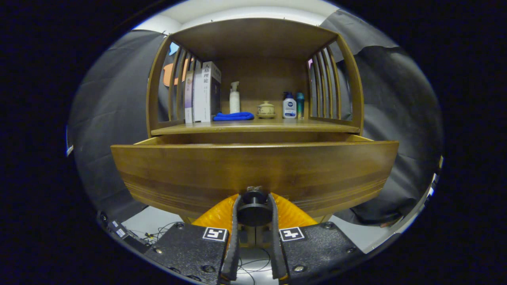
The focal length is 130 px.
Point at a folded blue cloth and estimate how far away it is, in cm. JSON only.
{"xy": [233, 116], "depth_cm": 43.6}
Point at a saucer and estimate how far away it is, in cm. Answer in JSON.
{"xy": [265, 109], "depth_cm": 49.4}
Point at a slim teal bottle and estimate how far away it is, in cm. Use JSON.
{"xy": [300, 105], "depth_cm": 54.6}
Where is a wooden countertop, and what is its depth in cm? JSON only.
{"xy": [253, 126], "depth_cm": 24.5}
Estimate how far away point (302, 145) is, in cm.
13.8
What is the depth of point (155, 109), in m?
0.243
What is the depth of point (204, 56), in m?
0.413
